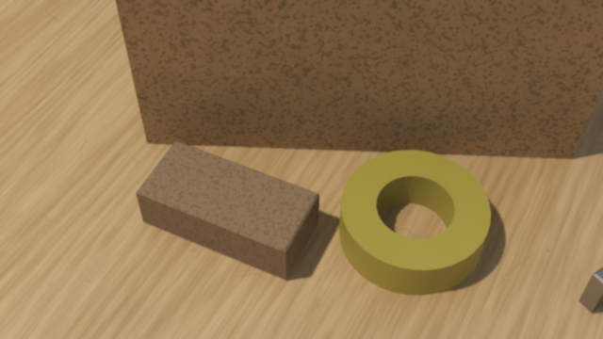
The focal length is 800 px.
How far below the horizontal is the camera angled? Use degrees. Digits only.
51
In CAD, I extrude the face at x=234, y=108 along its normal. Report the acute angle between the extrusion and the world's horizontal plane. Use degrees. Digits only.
0
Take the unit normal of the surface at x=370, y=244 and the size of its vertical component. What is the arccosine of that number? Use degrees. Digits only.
0
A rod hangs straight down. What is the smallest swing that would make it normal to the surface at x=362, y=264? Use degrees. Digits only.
90
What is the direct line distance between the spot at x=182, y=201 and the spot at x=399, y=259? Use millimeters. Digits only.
90
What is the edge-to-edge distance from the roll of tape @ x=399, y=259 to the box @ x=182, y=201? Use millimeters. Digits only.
9
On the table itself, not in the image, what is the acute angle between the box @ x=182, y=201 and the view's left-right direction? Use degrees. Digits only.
25
